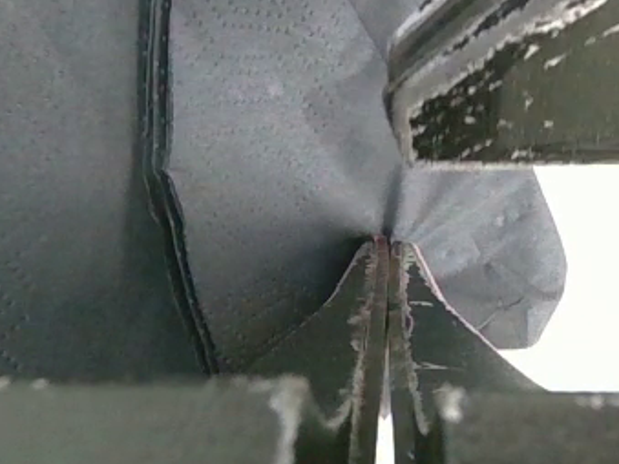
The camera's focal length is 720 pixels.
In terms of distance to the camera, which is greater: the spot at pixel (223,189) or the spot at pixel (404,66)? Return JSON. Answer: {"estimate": "spot at pixel (223,189)"}
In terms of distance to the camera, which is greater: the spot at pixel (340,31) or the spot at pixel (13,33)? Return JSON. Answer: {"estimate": "spot at pixel (340,31)"}
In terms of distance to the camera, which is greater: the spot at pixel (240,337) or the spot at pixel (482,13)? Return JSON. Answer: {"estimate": "spot at pixel (240,337)"}
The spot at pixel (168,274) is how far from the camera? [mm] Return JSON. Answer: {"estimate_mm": 120}
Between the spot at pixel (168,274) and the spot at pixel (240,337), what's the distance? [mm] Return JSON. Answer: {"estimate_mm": 21}
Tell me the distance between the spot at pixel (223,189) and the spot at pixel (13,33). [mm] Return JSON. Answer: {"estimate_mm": 42}
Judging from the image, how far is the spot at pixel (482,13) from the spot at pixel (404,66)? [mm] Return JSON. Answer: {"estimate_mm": 12}
